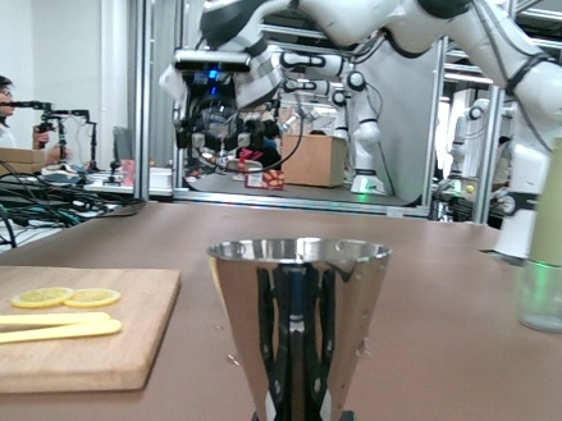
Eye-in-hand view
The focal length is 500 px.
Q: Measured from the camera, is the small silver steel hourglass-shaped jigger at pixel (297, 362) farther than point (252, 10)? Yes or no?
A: no
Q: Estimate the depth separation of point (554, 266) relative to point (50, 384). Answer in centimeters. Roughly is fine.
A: 19 cm
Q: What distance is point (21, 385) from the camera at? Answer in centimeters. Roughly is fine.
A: 37 cm
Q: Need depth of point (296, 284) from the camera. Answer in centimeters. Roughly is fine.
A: 10 cm
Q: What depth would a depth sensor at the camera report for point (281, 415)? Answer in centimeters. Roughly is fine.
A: 12 cm
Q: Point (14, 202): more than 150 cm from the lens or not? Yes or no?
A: no
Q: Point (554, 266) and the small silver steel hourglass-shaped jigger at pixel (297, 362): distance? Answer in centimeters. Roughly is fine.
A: 55 cm
